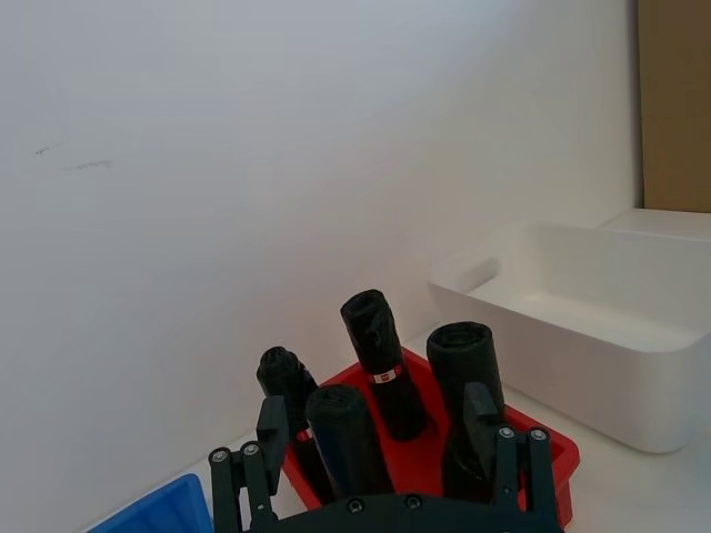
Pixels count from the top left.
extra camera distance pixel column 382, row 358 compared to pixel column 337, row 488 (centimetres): 11.5
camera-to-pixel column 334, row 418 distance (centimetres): 27.1
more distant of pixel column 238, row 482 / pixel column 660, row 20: pixel column 660, row 20
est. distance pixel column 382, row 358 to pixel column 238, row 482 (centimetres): 26.3
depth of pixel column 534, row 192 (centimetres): 70.7
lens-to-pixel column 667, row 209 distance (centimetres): 77.6
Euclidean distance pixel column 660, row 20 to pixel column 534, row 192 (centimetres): 33.9
